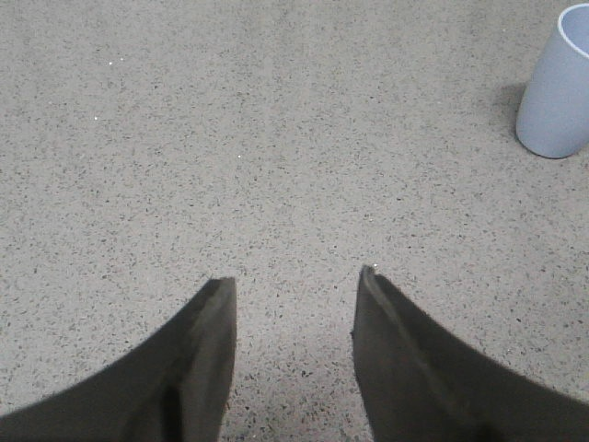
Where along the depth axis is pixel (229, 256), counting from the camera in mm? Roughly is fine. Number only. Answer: 328
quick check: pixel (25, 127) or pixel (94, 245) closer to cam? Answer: pixel (94, 245)
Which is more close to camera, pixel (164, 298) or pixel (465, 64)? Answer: pixel (164, 298)
